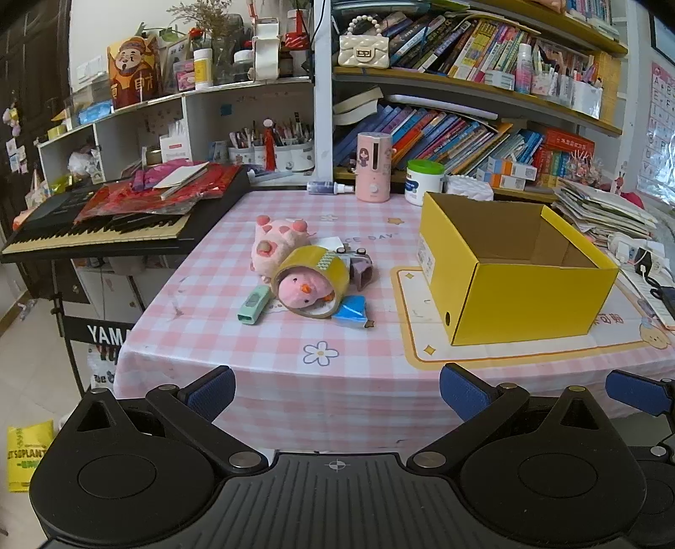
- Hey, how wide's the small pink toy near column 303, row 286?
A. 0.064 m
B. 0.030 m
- A
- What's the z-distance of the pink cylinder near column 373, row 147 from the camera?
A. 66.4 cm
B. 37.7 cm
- A
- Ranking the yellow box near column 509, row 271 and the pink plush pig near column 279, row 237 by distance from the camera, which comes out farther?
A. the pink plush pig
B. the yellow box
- A
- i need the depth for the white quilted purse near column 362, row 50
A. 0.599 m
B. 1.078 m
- A
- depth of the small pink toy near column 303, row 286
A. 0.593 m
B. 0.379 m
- B
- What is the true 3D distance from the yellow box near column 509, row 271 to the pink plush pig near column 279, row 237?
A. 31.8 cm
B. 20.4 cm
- A
